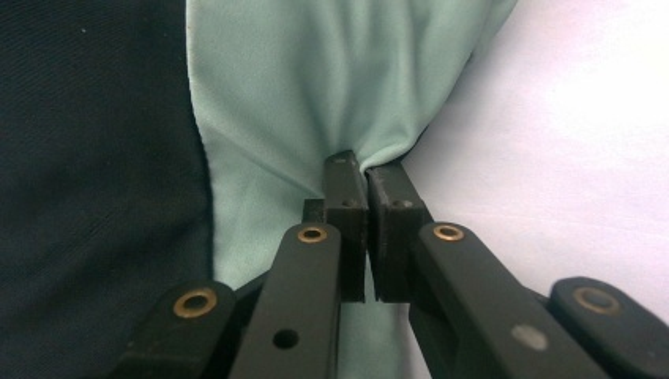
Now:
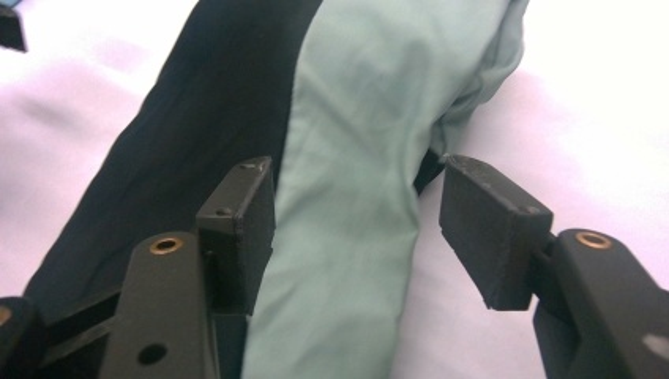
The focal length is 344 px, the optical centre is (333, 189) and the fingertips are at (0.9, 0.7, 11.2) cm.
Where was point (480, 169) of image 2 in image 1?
[383, 167]
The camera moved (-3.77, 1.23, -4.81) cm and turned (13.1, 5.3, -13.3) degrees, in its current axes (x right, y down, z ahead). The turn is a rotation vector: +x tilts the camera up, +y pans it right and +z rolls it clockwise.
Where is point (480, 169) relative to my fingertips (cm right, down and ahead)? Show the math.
Same point in image 1: (383, 167)
Lens distortion: small
Without the rotation = (383, 167) rotated by (-13.1, -5.3, 13.3) degrees = (346, 254)
Disparity in x = 346 - 480 = -134 px
Pixels from centre = 346 - 333 = 13 px
Depth = (focal length * move right - pixels from centre * move ahead) / disparity = (344 * (-3.77) - 13 * (-4.81)) / (-134) = (-1296.88 - (-62.53)) / (-134) = -1234.35 / (-134) = 9.2 cm
Right of the camera = (x - centre x) * depth / focal length = (480 - 333) * 9.2 / 344 = 3.9 cm
Down from the camera = (y - centre y) * depth / focal length = (169 - 189) * 9.2 / 344 = -0.5 cm
From the fingertips = (right, down, depth) - fingertips = (3.9, -0.5, 9.2) - (0.9, 0.7, 11.2) = (3.0, -1.2, -2.0) cm
Would closing now pinch that exact spot? maybe
